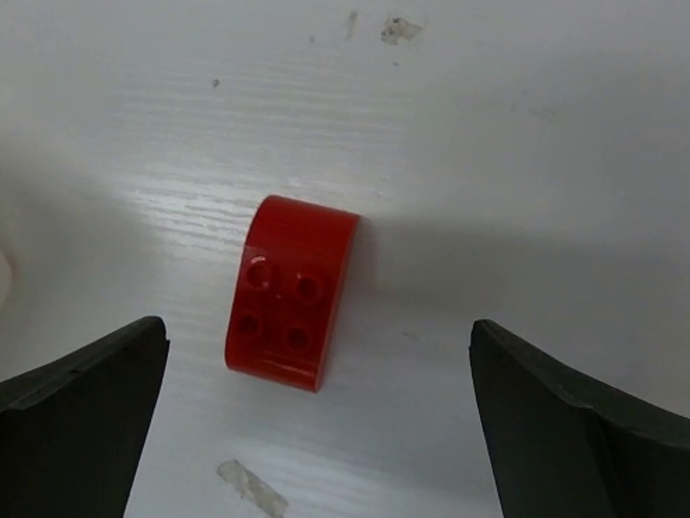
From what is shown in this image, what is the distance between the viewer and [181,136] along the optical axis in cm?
18.9

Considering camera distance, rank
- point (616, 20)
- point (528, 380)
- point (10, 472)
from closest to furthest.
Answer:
point (10, 472), point (528, 380), point (616, 20)

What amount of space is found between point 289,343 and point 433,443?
0.063 metres

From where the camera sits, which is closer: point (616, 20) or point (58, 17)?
point (616, 20)

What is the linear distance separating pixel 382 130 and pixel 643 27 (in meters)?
0.083

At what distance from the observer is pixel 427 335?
0.607 ft

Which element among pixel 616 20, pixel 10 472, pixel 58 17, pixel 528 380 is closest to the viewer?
pixel 10 472

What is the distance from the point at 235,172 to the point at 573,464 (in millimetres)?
141

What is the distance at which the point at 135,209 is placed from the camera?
19.5 cm

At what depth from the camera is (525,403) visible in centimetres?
10.5

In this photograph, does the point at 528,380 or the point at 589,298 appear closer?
the point at 528,380

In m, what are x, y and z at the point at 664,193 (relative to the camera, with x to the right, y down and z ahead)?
(0.098, -0.020, 0.169)

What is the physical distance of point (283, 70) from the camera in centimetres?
18.2

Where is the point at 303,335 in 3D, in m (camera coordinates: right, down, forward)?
(-0.013, 0.024, 0.172)

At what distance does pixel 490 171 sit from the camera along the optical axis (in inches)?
6.92

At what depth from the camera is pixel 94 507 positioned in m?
0.107

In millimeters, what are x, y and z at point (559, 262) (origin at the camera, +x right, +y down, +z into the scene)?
(68, 1, 176)

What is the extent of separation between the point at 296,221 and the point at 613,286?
103mm

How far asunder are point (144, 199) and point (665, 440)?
173 millimetres

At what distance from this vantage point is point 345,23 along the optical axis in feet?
0.581

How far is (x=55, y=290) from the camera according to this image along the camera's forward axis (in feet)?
0.668

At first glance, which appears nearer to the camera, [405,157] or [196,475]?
[405,157]

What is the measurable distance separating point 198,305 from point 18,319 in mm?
74
